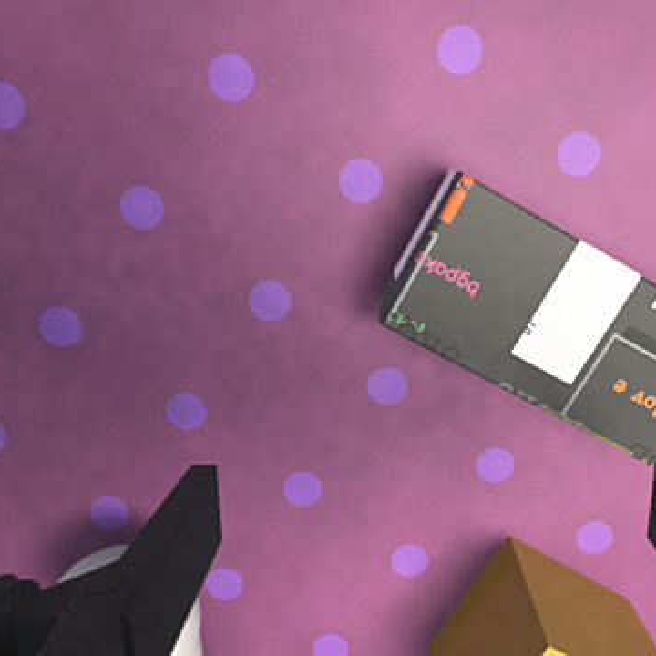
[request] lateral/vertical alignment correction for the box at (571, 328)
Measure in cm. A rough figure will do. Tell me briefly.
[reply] The end effector points straight at the box at (571, 328) after shifting 4cm right and 3cm up.
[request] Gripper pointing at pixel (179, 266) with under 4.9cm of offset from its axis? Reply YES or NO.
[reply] NO
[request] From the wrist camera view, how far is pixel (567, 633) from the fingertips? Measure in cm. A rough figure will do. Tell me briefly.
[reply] From the end effector fingertips to pixel (567, 633) it is 7cm.
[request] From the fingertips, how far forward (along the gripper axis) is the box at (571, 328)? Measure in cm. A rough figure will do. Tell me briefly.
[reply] For the fingertips to be even with the box at (571, 328), the arm must advance 4cm.
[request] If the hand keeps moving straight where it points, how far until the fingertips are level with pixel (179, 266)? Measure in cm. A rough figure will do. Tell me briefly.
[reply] To be level with pixel (179, 266), the gripper must still advance 6cm.
